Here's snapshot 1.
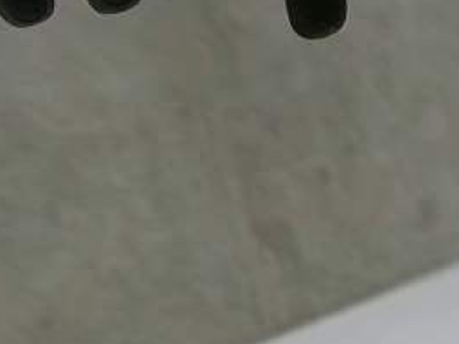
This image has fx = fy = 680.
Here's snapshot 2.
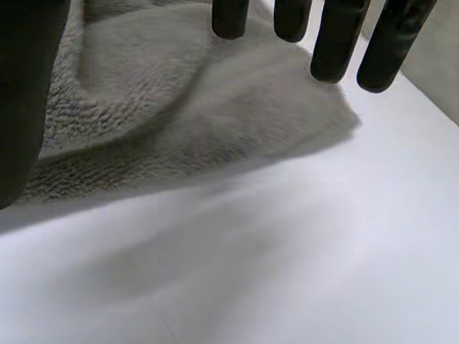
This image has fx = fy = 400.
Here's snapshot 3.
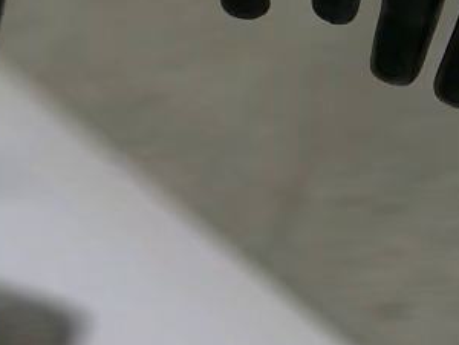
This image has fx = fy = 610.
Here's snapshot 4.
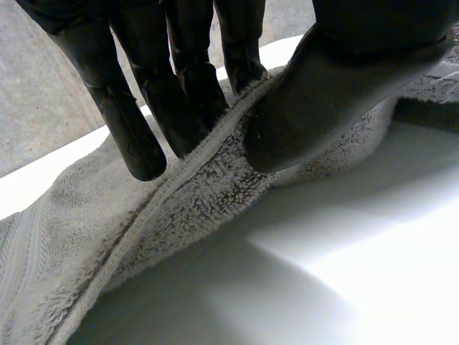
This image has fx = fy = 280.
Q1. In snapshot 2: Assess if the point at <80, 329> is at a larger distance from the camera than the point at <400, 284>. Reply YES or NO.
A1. NO.

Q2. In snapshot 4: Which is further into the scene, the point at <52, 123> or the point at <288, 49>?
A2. The point at <288, 49>.

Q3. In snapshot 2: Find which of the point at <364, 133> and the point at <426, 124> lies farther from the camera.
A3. The point at <426, 124>.

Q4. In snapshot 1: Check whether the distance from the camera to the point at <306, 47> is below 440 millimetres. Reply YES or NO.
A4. NO.

